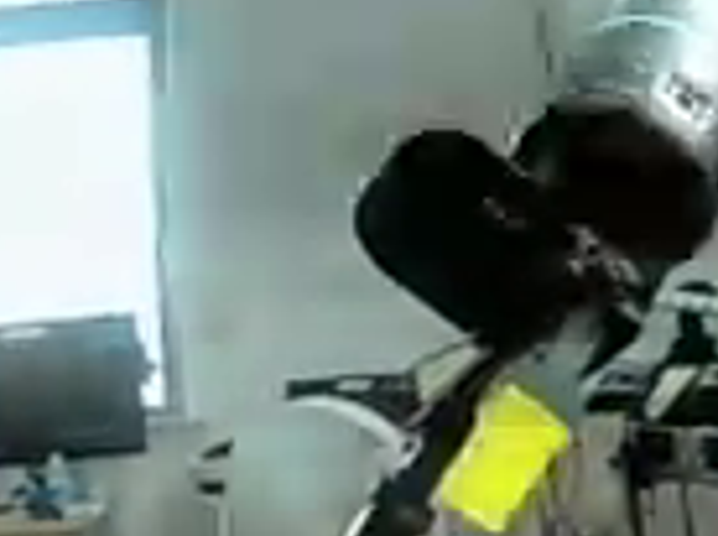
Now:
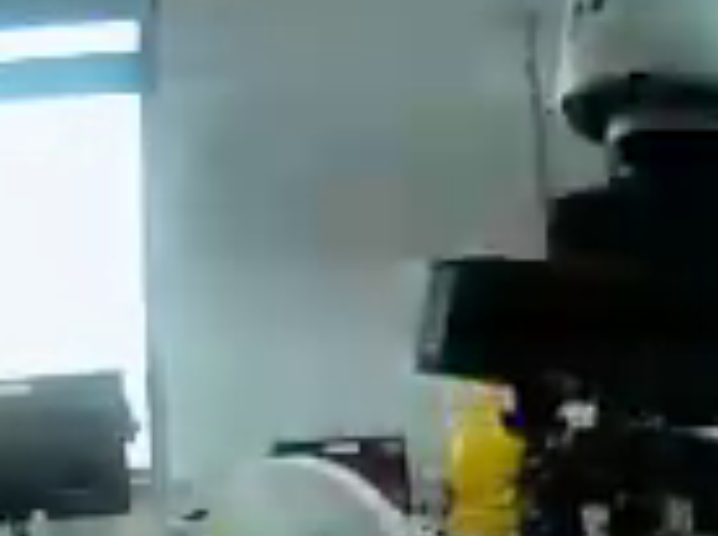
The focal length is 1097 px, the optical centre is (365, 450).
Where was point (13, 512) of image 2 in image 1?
[30, 455]
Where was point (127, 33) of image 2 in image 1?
out of view
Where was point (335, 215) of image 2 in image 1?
[345, 155]
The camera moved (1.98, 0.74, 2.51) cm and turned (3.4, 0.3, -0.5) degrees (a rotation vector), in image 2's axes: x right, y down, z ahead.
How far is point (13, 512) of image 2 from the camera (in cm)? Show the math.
In image 1: (30, 455)
Lens distortion: too large to triangulate
Depth by eye ≈ 237.3 cm
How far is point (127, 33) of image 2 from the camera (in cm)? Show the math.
In image 1: out of view, so can't triangulate
Depth by eye ≈ 278.2 cm
